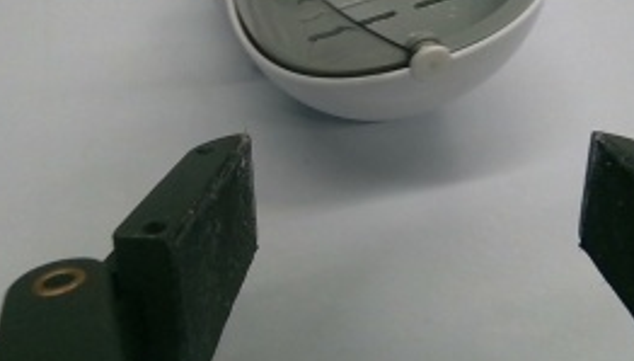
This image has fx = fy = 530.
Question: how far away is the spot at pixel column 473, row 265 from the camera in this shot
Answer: roughly 143mm

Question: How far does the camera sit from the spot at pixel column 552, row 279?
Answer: roughly 142mm

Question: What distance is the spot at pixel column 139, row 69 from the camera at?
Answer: roughly 175mm

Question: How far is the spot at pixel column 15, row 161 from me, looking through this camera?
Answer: roughly 156mm

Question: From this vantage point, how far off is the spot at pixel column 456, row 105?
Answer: roughly 172mm

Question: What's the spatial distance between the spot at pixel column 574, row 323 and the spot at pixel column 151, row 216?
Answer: roughly 114mm

